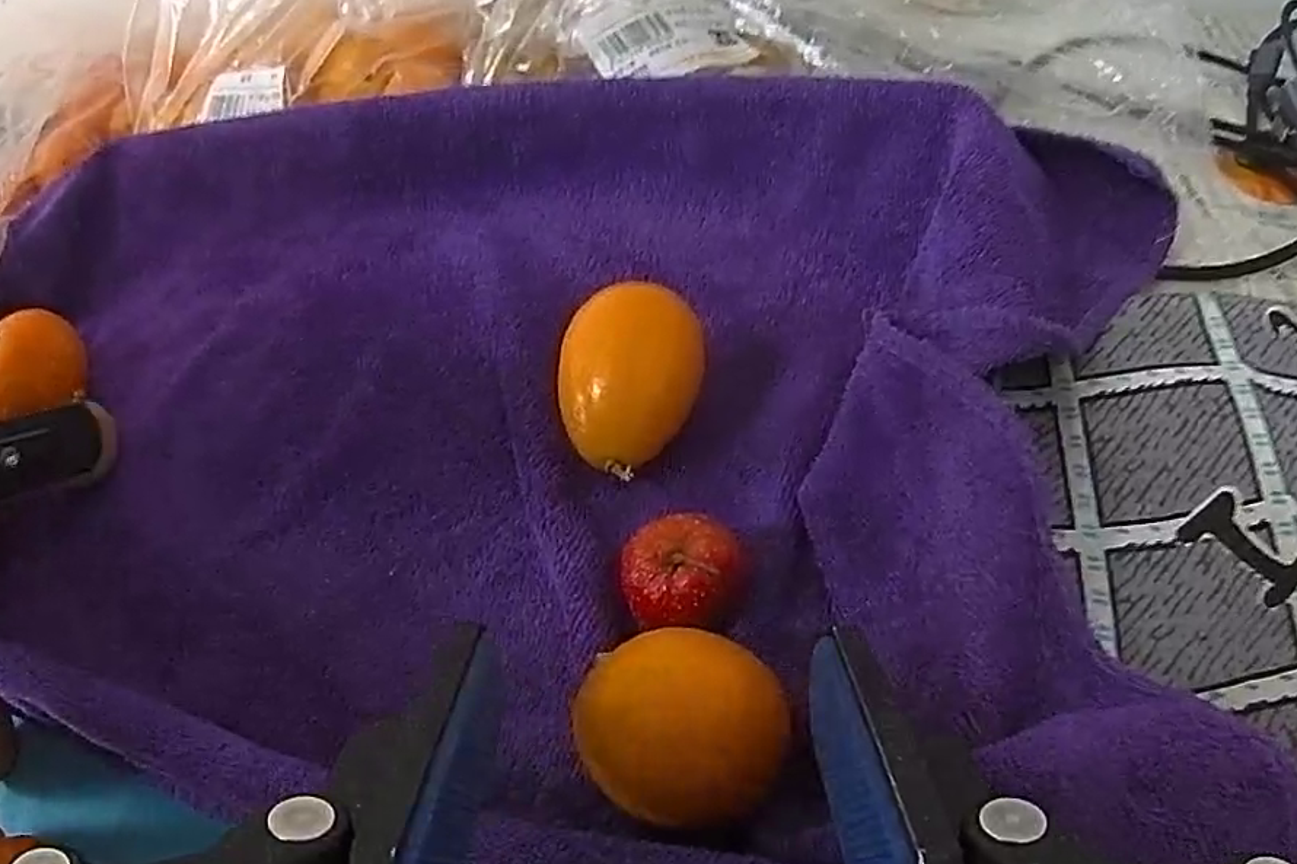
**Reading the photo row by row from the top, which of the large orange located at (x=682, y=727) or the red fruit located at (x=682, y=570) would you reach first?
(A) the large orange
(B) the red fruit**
B

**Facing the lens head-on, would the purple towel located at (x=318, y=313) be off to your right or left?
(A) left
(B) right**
B

